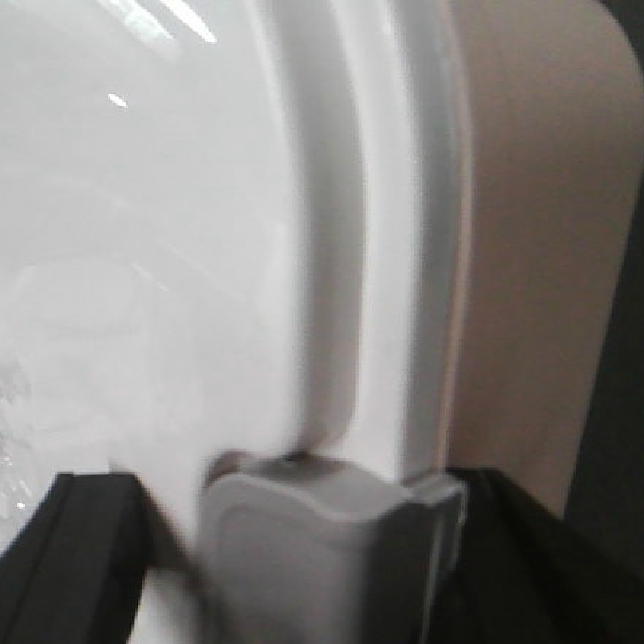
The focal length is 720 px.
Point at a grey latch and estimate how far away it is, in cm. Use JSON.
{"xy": [324, 556], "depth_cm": 8.0}
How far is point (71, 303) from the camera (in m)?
0.11
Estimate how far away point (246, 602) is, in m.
0.10
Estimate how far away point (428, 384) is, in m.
0.09
